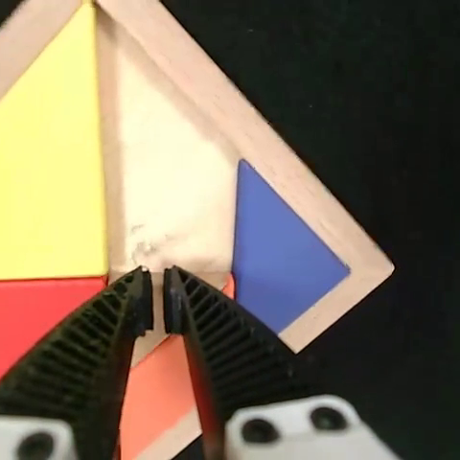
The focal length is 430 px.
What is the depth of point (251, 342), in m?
0.098
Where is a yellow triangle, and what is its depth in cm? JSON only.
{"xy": [12, 210], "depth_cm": 12.4}
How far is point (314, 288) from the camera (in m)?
0.141
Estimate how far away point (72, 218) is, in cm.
12.7
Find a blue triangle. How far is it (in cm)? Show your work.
Position in the image: (285, 268)
Edge pixels: (234, 275), (297, 215)
Apparent span = sqrt((297 - 234)^2 + (275 - 215)^2) = 87 px
Real span ≈ 2.7 cm
Distance from the camera = focal length * real span / apparent span = 430 * 2.7 / 87 = 13.3 cm
